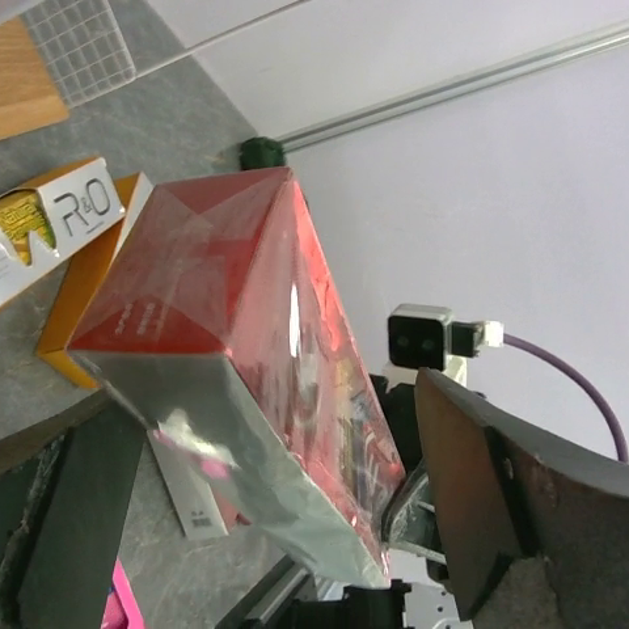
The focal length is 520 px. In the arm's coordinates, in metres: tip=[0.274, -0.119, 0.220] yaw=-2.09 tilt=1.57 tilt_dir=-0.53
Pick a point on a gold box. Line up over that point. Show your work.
Gold box: pixel (76, 206)
Where the gripper would land: (280, 380)
Offset right in the image ≈ 0.031 m (as if seen from straight overhead; perspective puts the point's pixel left of the landing spot)
Offset up in the image ≈ 0.197 m
Image right, in the arm's axes = (cos(yaw), sin(yaw)) = (cos(-2.09), sin(-2.09)) = (-0.496, -0.868)
Image up, in the arm's axes = (-sin(yaw), cos(yaw)) = (0.868, -0.496)
Move = offset right × image right + offset up × image up = 0.031 × (-0.496, -0.868) + 0.197 × (0.868, -0.496) = (0.156, -0.125) m
Goal = tip + move = (0.274, -0.119) + (0.156, -0.125) = (0.430, -0.244) m
Length of the move = √(0.156² + (-0.125)²) = 0.200 m
Lined up to begin with (within 0.02 m)? 0.200 ≥ 0.02, so no
